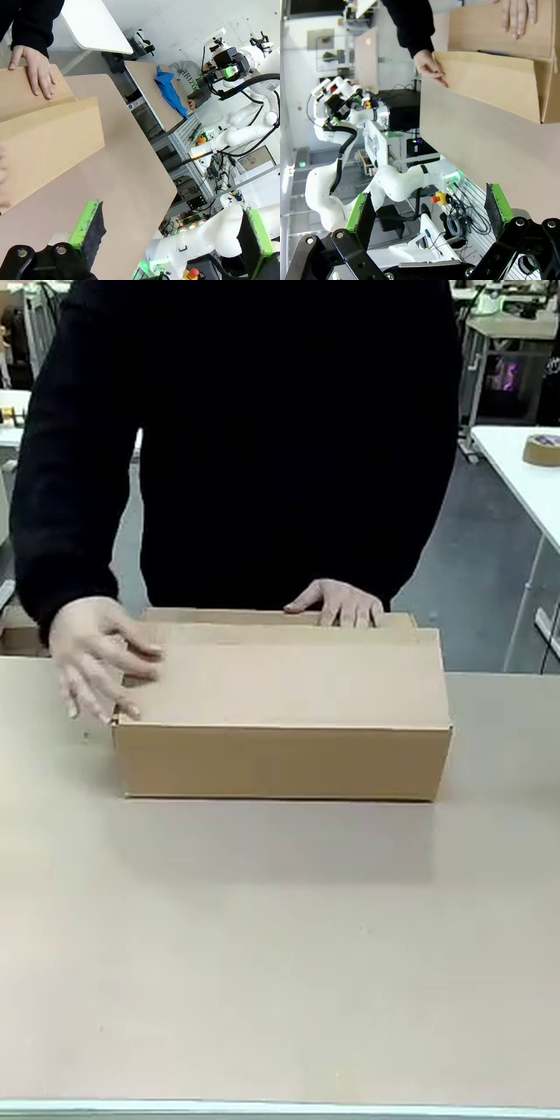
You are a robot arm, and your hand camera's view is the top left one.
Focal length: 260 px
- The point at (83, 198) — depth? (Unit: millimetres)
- 682 millimetres
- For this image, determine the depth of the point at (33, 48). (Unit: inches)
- 23 inches
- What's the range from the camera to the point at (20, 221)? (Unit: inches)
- 19 inches
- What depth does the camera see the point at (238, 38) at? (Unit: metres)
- 2.25 metres
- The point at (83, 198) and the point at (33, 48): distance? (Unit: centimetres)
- 41 centimetres
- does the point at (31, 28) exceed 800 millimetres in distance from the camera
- no
